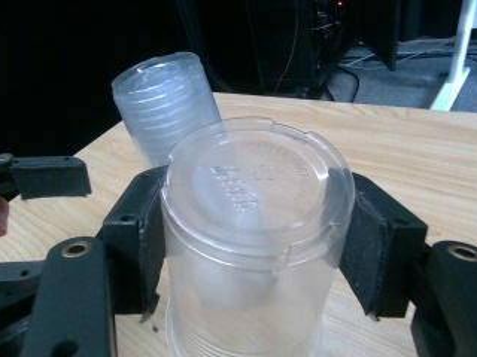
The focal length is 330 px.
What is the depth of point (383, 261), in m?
0.072
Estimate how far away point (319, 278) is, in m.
0.083
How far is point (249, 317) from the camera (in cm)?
8.2
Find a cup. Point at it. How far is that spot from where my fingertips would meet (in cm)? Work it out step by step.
Where the fingertips would meet: pixel (241, 196), depth ≈ 11.2 cm
Cup: pixel (161, 92), depth ≈ 15.8 cm
Ahead = object depth - fingertip depth = 15.8 - 11.2 = 4.6 cm
Right of the fingertips ≈ -3.5 cm
Down from the fingertips ≈ -4.8 cm
Straight-line distance = √(ahead² + right² + down²) = √(4.6² + (-3.5)² + (-4.8)²) = 7.5 cm
